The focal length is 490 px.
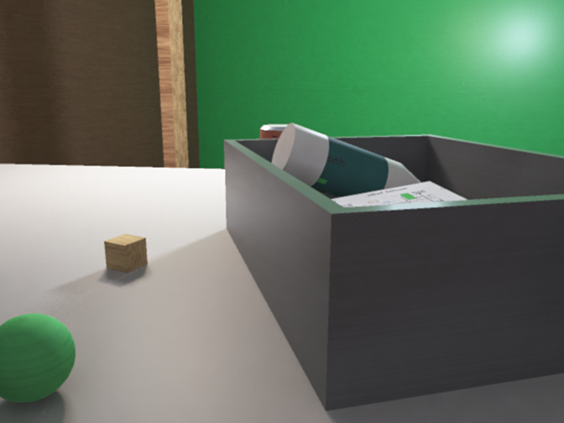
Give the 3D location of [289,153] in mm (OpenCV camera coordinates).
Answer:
(8, -60, 498)

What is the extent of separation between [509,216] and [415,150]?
1.378 ft

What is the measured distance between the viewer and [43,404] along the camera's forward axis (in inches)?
11.41

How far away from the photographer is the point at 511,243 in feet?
0.957

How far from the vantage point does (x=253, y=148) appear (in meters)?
0.633

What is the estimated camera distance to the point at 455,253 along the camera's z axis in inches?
11.16

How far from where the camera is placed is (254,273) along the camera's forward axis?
1.569ft

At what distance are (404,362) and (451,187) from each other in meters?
0.400

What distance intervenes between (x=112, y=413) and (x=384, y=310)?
170mm

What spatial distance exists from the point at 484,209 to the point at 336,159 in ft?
0.803

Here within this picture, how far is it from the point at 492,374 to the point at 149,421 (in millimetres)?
213

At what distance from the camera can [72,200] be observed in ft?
2.710

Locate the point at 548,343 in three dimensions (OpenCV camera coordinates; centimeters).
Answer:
(17.2, 8.6, 31.8)

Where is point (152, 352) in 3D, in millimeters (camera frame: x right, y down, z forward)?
(-93, 102, 348)

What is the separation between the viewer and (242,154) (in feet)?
1.666

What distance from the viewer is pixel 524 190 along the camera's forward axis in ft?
1.702

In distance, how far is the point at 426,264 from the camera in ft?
0.919
